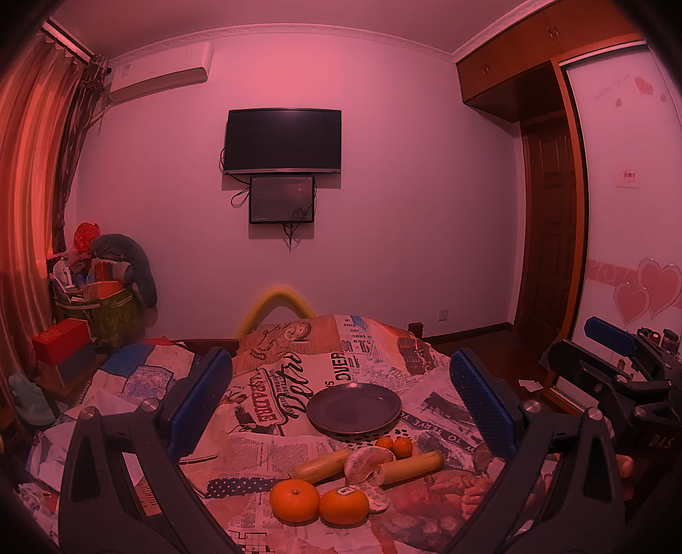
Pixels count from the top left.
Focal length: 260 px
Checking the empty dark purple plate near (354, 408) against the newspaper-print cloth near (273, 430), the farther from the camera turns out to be the empty dark purple plate.
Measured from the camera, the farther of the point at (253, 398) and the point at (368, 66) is the point at (368, 66).
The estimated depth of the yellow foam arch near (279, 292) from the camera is 1.6 meters.
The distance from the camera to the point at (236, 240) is 1.5 meters.
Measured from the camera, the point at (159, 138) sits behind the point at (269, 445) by 0.9 meters.
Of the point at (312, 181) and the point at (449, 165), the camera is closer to the point at (312, 181).
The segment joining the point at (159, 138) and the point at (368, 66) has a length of 1.6 meters.
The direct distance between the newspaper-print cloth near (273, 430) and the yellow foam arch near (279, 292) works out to 1.3 meters.
